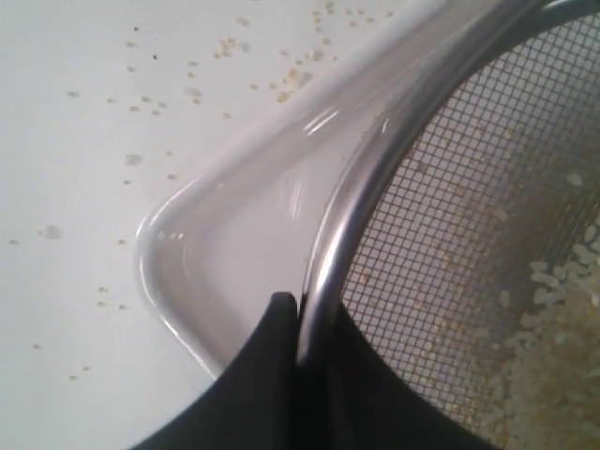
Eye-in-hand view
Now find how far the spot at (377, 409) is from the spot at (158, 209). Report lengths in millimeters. roughly 115 mm
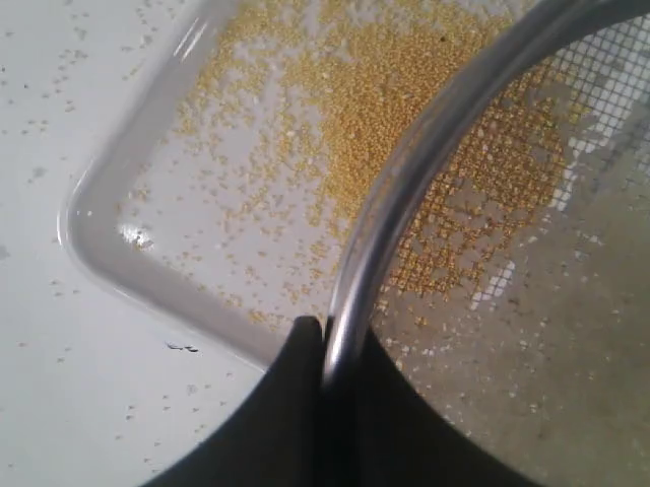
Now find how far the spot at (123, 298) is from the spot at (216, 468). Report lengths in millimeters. roughly 181 mm
